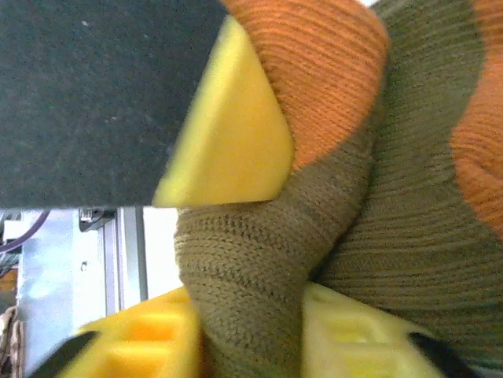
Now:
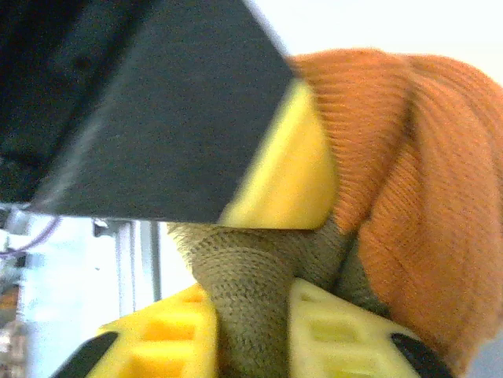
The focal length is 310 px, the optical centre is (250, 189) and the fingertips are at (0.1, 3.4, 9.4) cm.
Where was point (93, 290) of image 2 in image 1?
[83, 284]
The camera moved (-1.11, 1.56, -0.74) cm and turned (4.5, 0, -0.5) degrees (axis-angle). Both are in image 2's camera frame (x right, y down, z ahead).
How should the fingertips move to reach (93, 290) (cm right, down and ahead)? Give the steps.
Match in image 1: (83, 284)
Lens distortion: small
Corrected for the turn = (83, 284) rotated by (-4.5, 0, 0.5) degrees = (77, 310)
Parallax in y = 310 − 290 = 20 px
Pixels from centre = 310 − 189 = 121 px
Depth = (focal length × move down − pixels from centre × move ahead) / parallax = (310 × 1.56 − 121 × (-0.74)) / 20 = (483.6 − (-89.54)) / 20 = 573.14 / 20 = 28.7 cm
Right of the camera ≈ -14.6 cm
Down from the camera ≈ 9.5 cm
Offset = (right, down, depth) − fingertips = (-14.6, 9.5, 28.7) − (0.1, 3.4, 9.4) = (-14.7, 6.1, 19.3) cm
Between the fingers? no
